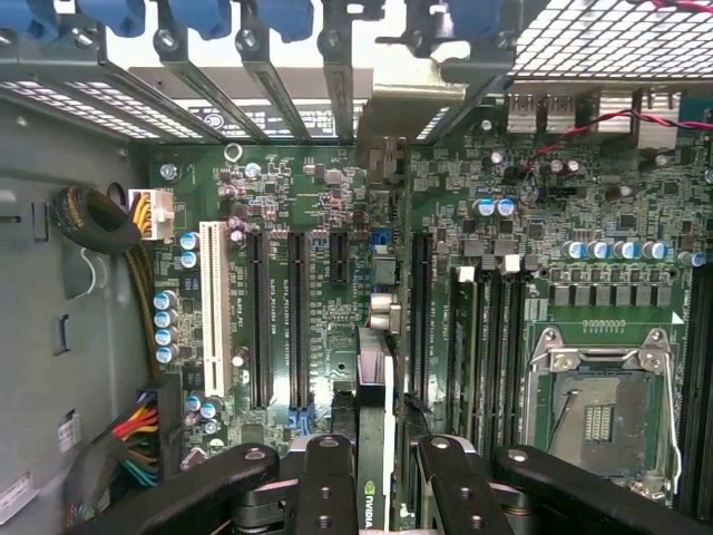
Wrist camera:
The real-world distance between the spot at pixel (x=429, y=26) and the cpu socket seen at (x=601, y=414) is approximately 0.213m.
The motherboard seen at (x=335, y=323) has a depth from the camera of 0.224m.
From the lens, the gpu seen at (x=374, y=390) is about 0.129m away.
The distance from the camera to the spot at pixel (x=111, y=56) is 0.112m.
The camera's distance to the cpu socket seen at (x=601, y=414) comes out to 0.228m.
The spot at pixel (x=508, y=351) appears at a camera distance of 0.224m.
